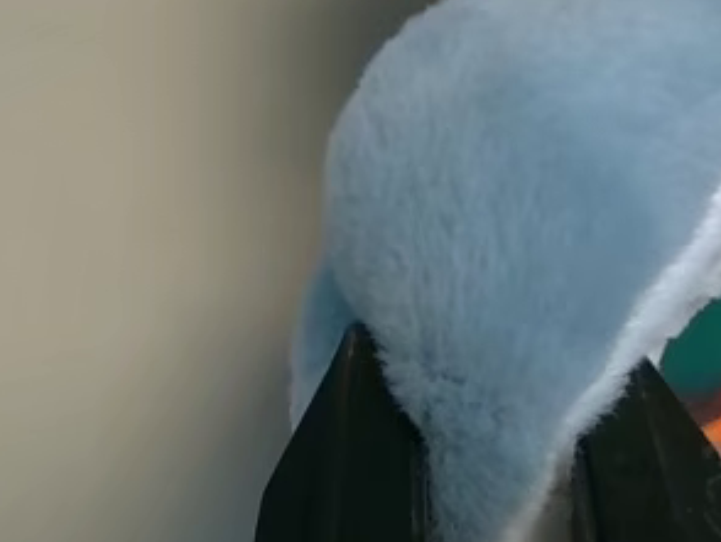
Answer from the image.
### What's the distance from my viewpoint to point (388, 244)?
4.3 in

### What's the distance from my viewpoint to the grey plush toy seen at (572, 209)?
4.0 in

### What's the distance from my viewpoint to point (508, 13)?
4.6 in

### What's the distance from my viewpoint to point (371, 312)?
4.3 in

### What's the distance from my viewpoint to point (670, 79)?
4.2 in

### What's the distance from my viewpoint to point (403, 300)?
4.2 in

